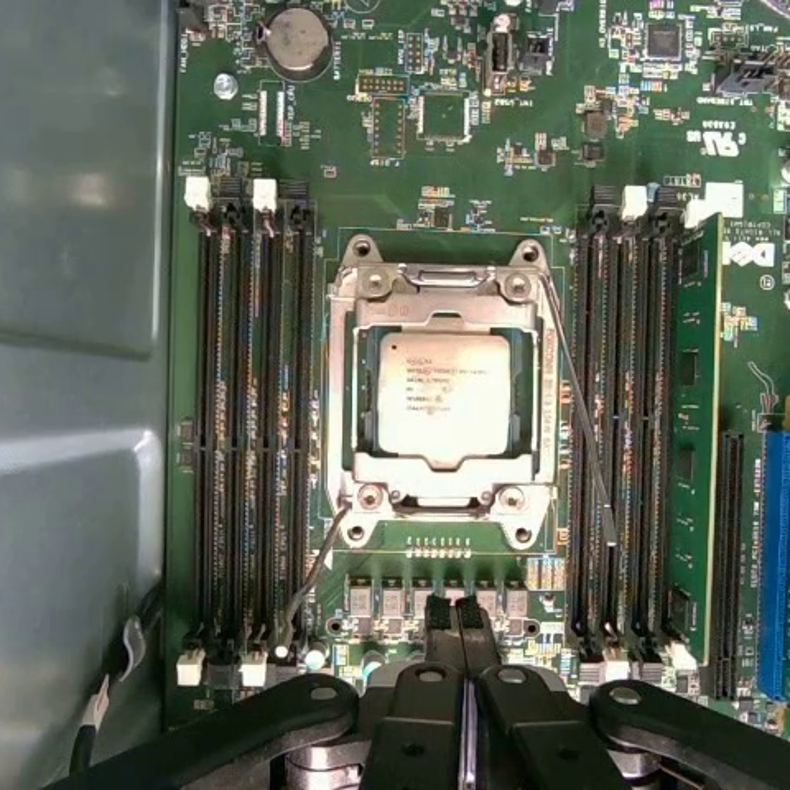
The cpu has a depth from the camera of 8.3 inches.
Edge to edge, the cpu spans 1.7 inches.
